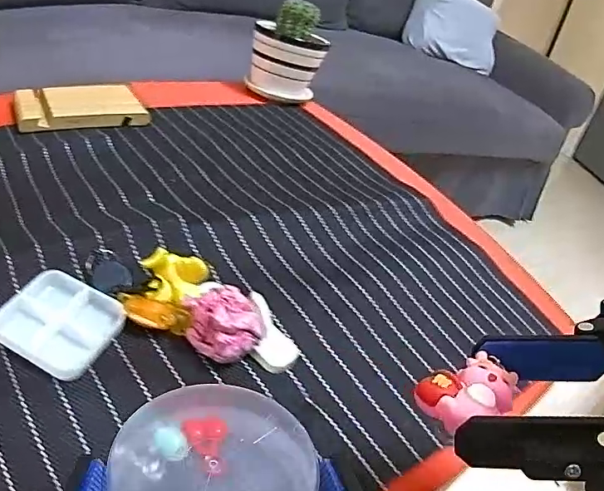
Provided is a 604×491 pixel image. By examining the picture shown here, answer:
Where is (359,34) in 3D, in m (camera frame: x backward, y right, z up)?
(-1.460, 0.191, 0.644)

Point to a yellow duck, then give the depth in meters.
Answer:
[177,272], 0.288 meters

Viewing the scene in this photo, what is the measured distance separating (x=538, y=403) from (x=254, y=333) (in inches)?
9.27

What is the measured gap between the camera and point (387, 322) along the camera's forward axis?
347mm

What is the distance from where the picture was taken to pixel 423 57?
1497 millimetres

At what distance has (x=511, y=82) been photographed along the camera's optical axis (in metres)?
1.766

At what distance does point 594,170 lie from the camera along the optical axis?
10.312ft

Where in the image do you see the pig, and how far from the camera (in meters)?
(469, 392), 0.158 meters

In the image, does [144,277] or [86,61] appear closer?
[144,277]

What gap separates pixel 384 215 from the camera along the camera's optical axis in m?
0.468

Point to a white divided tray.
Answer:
[58, 322]

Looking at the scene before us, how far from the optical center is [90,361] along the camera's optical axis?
24.1 cm

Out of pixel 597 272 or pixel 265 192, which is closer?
pixel 265 192

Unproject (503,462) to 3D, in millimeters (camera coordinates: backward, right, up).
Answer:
(-136, 63, -61)

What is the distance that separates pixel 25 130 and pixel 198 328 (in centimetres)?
28.8

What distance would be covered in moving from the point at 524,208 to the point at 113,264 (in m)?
1.816

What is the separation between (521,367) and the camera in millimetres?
184

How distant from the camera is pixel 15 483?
0.175m

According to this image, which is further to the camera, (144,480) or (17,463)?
(17,463)

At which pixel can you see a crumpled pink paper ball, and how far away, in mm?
[224, 322], 254 mm
